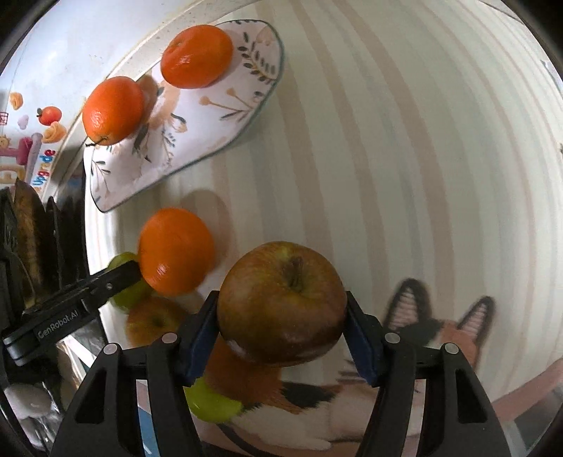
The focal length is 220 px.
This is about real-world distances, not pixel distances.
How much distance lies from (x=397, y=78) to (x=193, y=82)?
0.521ft

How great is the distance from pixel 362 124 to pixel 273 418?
10.15 inches

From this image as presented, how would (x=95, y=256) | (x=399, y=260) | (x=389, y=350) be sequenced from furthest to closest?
(x=95, y=256)
(x=399, y=260)
(x=389, y=350)

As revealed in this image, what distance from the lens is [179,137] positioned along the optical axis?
0.540 ft

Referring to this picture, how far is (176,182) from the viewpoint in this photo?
176 mm

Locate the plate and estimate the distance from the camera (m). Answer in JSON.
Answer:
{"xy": [197, 116], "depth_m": 0.158}

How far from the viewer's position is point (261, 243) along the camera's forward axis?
0.15m

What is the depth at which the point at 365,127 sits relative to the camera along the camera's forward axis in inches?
4.80

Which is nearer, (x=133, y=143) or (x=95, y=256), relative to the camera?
(x=133, y=143)

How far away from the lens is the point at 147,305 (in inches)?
6.00

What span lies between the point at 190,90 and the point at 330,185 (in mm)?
163

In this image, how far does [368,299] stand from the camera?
0.420 ft

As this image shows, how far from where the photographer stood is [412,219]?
11.6cm

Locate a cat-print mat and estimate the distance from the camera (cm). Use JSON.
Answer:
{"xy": [440, 338], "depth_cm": 11.0}

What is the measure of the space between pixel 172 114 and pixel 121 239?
0.516 feet

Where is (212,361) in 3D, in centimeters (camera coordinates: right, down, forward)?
(-4.2, 7.6, 11.5)

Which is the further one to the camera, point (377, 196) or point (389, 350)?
point (377, 196)

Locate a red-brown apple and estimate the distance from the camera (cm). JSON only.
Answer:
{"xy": [282, 302], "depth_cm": 8.4}

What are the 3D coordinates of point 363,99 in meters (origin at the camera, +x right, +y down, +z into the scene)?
(0.058, -0.097, 0.120)

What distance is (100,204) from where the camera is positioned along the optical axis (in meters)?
0.19
